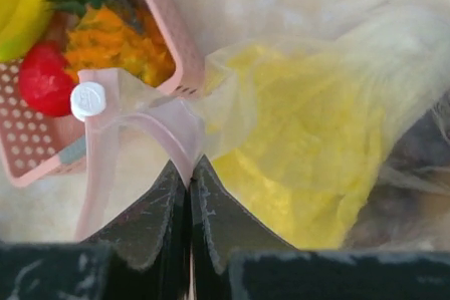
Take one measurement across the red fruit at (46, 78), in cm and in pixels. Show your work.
Actual size ≈ 7.1 cm
Opposite edges: (40, 112), (54, 42)
Size in the image = √((54 - 40)² + (112 - 42)²) = 71 px
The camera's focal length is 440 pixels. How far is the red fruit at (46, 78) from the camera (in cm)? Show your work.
Distance = focal length · actual size / size in the image = 440 · 7.1 / 71 = 44.0 cm
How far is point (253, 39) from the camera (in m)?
0.409
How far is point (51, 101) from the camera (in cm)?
42.7
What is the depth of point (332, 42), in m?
0.367
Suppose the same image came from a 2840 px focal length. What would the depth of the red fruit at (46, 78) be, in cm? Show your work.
Distance = focal length · actual size / size in the image = 2840 · 7.1 / 71 = 284.0 cm
